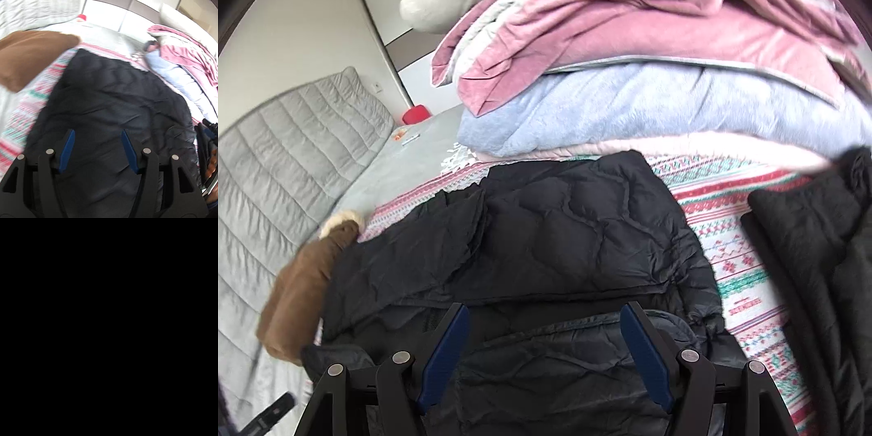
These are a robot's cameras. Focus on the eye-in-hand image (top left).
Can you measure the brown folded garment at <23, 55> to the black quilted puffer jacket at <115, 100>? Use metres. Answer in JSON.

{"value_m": 0.291}

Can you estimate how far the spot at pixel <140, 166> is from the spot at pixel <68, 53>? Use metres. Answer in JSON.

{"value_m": 0.469}

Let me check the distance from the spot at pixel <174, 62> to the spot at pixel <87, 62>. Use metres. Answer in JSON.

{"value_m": 0.461}

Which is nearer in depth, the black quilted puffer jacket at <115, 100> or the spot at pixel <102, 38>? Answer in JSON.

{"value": "black quilted puffer jacket at <115, 100>"}

